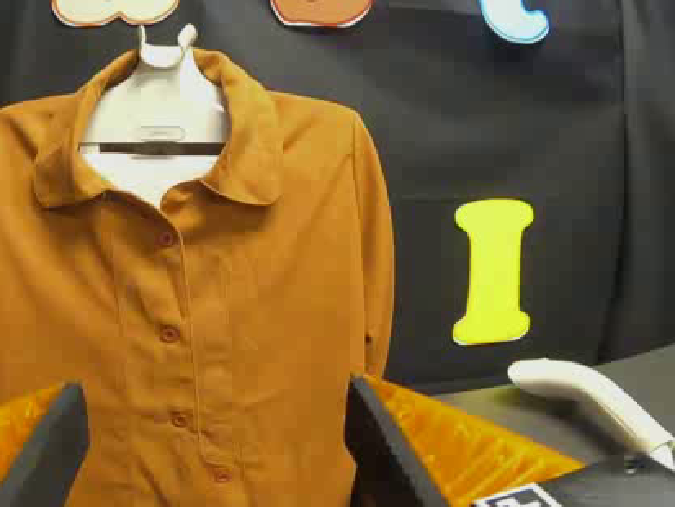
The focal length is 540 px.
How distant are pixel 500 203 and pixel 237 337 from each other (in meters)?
0.725

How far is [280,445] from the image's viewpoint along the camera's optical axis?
48.1cm

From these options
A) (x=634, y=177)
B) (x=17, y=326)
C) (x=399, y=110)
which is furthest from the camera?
(x=634, y=177)

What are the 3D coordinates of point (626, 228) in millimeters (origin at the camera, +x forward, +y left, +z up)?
(1117, -677, 33)

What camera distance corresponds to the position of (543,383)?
1.851 ft

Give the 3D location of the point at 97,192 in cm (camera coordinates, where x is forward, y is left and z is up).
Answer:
(41.5, 20.0, 5.5)

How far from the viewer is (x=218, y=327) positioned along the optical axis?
459 mm

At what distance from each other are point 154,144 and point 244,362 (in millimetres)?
240

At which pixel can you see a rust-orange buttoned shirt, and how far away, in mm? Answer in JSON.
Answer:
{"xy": [174, 319], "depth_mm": 447}

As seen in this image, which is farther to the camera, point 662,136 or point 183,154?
point 662,136

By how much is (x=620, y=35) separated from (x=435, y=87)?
22.57 inches

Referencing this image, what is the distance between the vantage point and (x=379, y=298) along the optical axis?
0.513 metres

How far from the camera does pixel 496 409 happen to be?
56.9cm

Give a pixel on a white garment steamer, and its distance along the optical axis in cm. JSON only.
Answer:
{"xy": [595, 398], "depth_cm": 49.1}

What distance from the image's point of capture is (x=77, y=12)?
2.551ft

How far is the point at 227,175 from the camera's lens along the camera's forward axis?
0.448 m

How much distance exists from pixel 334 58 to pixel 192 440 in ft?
2.529

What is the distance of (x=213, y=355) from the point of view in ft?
1.506

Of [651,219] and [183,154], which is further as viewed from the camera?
[651,219]
